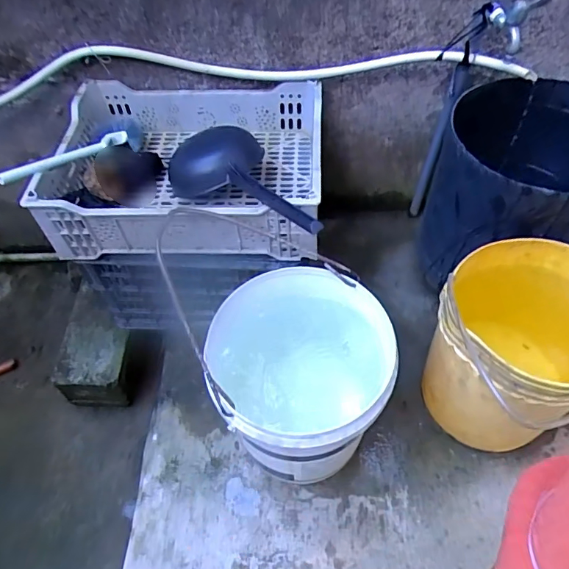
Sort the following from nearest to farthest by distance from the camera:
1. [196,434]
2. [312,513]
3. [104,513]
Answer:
[312,513] < [196,434] < [104,513]

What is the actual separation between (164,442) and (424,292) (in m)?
0.720

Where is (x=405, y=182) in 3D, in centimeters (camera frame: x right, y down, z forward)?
(34.1, -28.7, 132.5)

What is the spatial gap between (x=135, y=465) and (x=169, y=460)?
27.2cm

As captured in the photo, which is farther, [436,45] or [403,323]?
[403,323]

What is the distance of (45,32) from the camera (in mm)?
984

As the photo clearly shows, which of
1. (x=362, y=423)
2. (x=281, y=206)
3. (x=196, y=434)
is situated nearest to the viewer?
(x=362, y=423)

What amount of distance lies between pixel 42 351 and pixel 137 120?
739 millimetres

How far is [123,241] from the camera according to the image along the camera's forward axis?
3.043 ft

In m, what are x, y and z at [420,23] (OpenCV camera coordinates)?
(0.274, -0.524, 0.946)

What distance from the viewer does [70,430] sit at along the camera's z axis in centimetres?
120.8

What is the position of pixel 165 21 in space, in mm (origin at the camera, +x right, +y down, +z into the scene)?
(-244, -536, 959)

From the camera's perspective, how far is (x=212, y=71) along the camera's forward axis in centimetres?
102.5

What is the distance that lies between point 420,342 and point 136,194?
763mm

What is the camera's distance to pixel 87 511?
1163mm

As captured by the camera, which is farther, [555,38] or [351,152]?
[351,152]

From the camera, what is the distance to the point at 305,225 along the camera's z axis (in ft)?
2.479

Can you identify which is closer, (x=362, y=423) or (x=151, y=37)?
(x=362, y=423)

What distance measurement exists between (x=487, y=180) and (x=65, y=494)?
1198mm

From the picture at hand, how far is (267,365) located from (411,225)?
71.8 cm

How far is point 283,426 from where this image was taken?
78.0 cm

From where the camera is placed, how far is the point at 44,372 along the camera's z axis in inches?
53.73

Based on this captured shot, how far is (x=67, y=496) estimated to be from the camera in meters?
1.168
